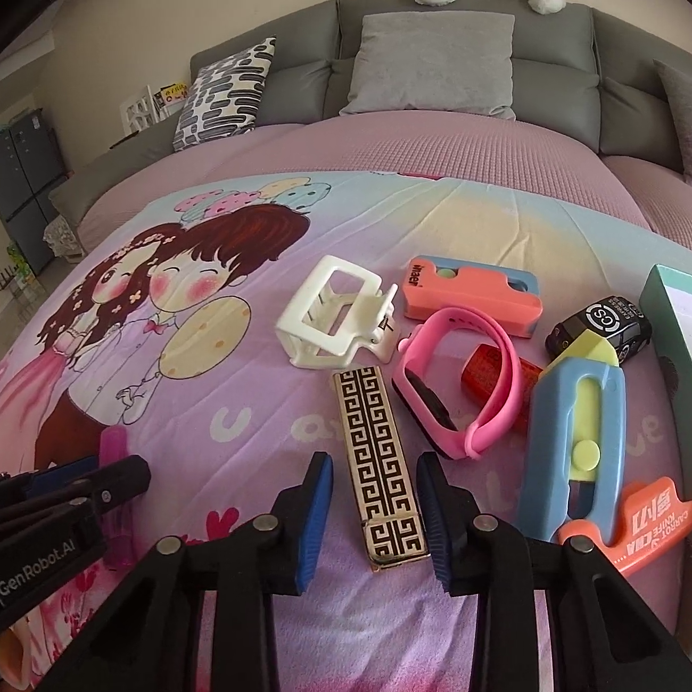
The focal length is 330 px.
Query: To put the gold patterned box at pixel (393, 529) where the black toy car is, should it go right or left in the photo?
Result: right
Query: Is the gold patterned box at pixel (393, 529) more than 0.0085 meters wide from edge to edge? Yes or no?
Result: yes
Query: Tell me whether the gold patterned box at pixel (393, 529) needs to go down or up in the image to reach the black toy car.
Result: up
